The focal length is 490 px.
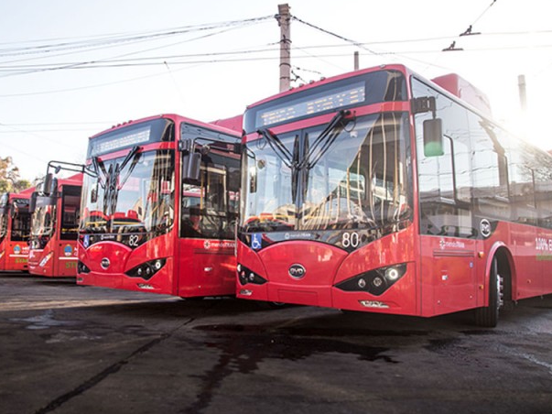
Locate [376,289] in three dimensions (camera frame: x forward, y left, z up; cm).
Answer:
(572, -117, -96)

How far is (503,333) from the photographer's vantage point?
22.8 ft

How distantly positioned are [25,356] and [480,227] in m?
5.83

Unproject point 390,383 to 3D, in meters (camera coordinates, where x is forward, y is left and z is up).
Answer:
(4.23, -0.98, -1.52)

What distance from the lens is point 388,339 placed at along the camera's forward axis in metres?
6.36

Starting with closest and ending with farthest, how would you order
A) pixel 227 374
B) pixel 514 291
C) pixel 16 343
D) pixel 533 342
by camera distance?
pixel 227 374, pixel 16 343, pixel 533 342, pixel 514 291

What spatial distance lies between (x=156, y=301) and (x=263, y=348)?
18.3 feet

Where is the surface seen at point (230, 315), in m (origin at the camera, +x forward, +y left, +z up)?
(8.47, 0.79, -1.87)

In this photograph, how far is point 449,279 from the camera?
6.03 meters

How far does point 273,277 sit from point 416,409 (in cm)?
335

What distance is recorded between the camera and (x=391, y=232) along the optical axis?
564 centimetres

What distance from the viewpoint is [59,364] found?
460 centimetres

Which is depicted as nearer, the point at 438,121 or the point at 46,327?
the point at 438,121

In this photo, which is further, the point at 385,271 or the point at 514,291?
the point at 514,291

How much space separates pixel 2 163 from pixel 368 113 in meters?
54.9

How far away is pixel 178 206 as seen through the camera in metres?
7.99

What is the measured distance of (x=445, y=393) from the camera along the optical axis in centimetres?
397

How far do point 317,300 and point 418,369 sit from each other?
1695mm

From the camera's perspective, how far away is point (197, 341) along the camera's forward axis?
5950 mm

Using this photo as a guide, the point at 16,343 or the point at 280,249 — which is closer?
the point at 16,343

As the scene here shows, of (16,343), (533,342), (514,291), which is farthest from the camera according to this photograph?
(514,291)

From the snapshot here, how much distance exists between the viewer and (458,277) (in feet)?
20.5

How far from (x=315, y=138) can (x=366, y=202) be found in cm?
114
